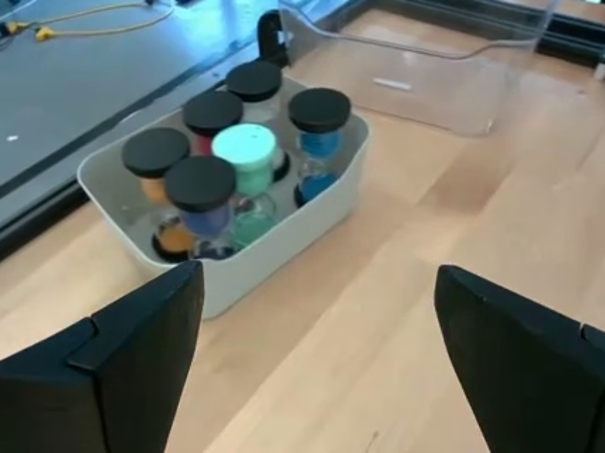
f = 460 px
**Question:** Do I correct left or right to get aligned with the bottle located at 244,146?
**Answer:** left

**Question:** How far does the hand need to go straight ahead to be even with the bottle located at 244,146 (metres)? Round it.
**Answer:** about 0.21 m

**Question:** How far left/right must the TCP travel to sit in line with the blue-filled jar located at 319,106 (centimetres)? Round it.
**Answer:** right by 2 cm

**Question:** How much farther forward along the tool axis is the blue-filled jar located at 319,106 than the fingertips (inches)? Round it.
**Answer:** about 10 in

